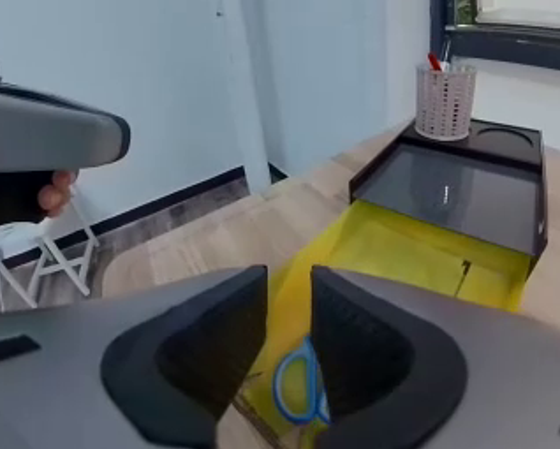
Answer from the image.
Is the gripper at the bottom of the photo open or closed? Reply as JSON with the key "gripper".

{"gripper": "open"}

quick check: pixel <229, 199> or pixel <275, 138> closer to cam?

Pixel <275, 138> is closer to the camera.

Which is nearer to us in this shot, pixel <46, 139> or pixel <231, 2>?

The nearer one is pixel <46, 139>.

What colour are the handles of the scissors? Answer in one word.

Blue

Which is more close to camera, pixel <495, 143> or the scissors at <298, 384>?

I'd say the scissors at <298, 384>.

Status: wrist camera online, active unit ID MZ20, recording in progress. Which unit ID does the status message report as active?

The active unit ID is MZ20.

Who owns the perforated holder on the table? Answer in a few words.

Can't tell from the photo.

